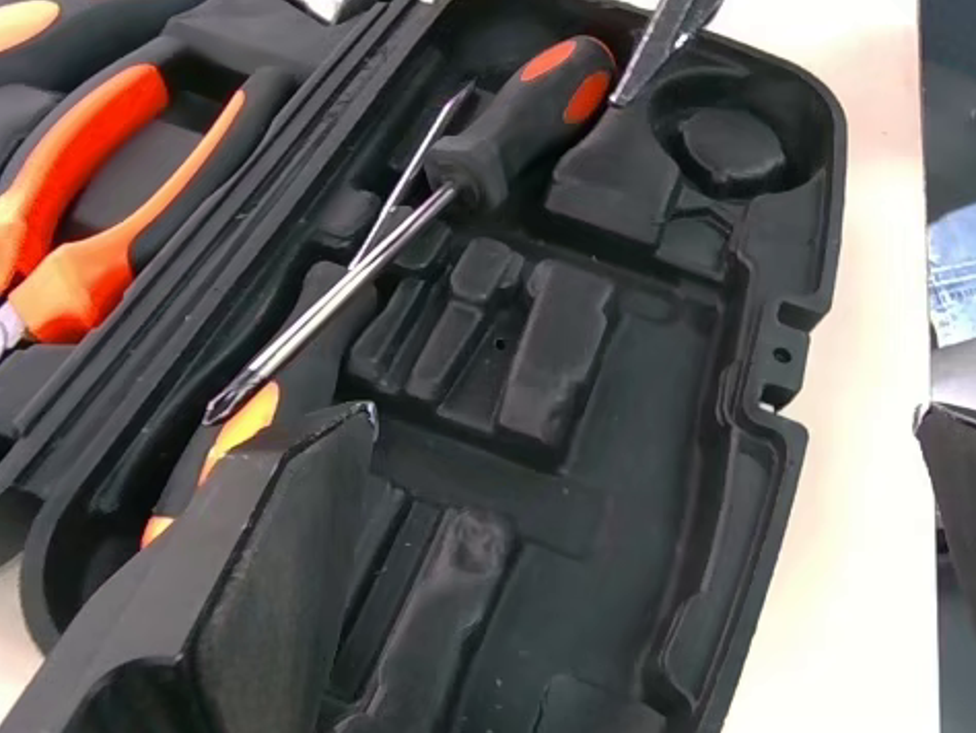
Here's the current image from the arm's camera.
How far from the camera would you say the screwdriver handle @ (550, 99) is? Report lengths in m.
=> 0.238
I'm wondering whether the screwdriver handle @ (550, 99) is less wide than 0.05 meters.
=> Yes
